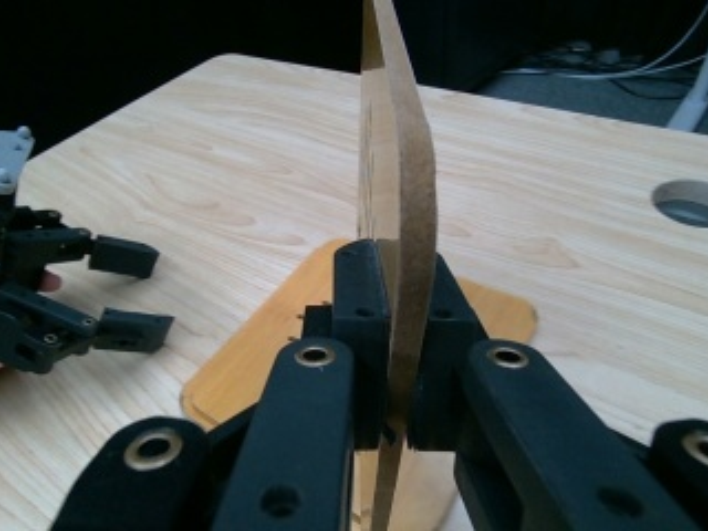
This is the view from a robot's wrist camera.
Q1. the board located at <399, 142> vs pixel <423, 507>, which is further away
A1. Pixel <423, 507>.

Q2. pixel <268, 237> vs pixel <434, 102>, which is further away
A2. Pixel <434, 102>.

Q3. pixel <47, 153> vs pixel <596, 319>, which is further away
A3. Pixel <47, 153>.

